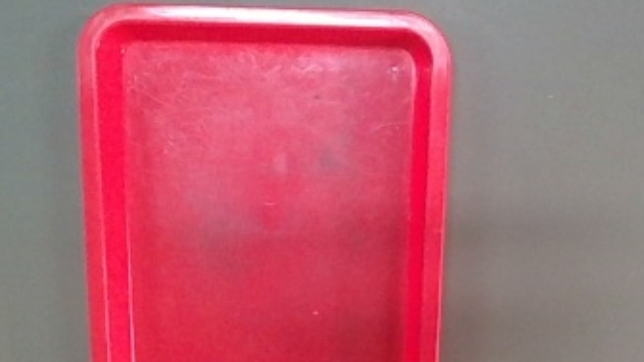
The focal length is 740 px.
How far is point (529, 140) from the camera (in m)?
0.570
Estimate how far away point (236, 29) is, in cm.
53.3
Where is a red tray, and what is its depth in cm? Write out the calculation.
Location: (265, 144)
Endpoints: (86, 223), (441, 228)
Size in pixels = sqrt((441 - 86)^2 + (228 - 223)^2) = 355 px
Real size ≈ 26.2 cm
Depth = focal length * real size / size in pixels = 740 * 26.2 / 355 = 54.6 cm
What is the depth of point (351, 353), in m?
0.600
